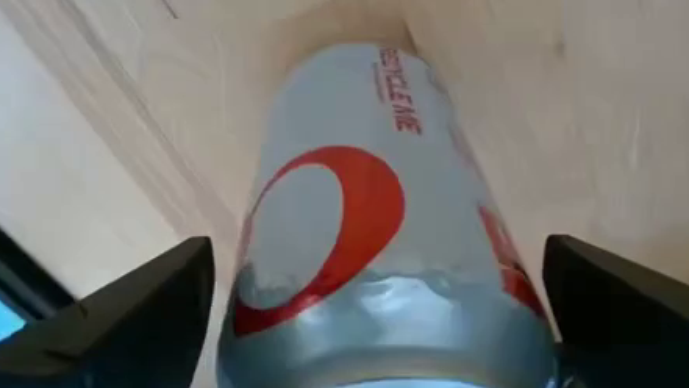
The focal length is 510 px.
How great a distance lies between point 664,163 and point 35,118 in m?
0.236

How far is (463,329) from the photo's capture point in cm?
8.2

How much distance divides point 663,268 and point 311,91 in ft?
0.601

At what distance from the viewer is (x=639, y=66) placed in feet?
0.561

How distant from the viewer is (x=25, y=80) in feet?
0.579

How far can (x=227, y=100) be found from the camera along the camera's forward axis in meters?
0.181

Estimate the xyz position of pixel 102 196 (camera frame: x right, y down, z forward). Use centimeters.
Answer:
(-9.9, 0.1, 20.7)

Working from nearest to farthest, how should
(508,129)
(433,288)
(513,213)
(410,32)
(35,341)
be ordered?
(35,341)
(433,288)
(410,32)
(508,129)
(513,213)

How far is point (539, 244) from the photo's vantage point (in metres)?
0.219

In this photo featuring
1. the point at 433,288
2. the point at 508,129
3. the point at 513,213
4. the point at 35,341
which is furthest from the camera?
the point at 513,213

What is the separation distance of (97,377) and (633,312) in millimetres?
81

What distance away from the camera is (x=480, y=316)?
0.084m

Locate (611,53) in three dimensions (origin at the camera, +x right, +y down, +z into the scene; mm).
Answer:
(88, -46, 168)

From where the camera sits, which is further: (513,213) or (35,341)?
(513,213)

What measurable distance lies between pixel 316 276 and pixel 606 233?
6.73 inches

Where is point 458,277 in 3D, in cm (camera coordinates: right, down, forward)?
(1.9, 1.4, 8.6)

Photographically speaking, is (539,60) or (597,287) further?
(539,60)

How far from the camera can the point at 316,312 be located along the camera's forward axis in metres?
0.084

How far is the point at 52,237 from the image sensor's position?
220 millimetres

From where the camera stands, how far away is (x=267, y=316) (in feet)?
0.287

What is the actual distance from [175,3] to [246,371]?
12.3 centimetres

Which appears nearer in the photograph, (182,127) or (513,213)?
(182,127)

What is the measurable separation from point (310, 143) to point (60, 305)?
0.636 feet
